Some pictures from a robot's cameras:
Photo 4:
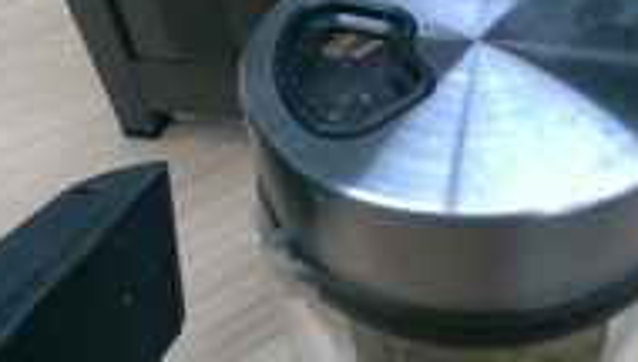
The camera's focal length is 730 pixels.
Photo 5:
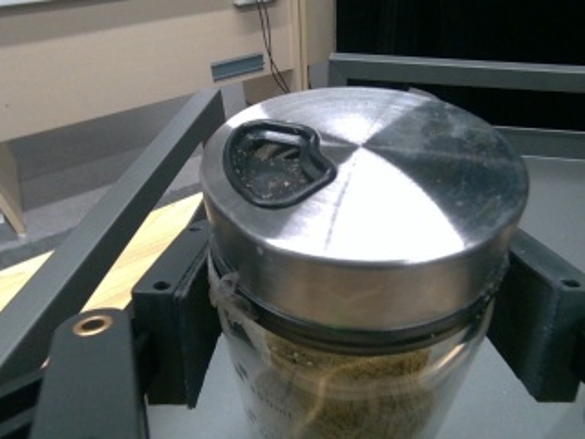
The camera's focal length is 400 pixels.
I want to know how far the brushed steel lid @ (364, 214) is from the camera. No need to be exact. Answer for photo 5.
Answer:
0.06 m.
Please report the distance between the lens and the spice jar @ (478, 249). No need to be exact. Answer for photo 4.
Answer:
0.08 m.
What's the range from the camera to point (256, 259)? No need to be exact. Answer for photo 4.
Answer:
0.21 m.
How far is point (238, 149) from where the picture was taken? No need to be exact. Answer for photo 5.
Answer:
0.07 m.
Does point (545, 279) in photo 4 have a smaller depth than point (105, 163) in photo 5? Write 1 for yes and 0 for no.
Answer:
1
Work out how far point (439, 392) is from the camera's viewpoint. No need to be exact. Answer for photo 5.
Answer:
0.07 m.
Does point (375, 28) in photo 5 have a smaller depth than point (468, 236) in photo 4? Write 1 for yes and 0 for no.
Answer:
0
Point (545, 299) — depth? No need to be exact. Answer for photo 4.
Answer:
0.08 m.
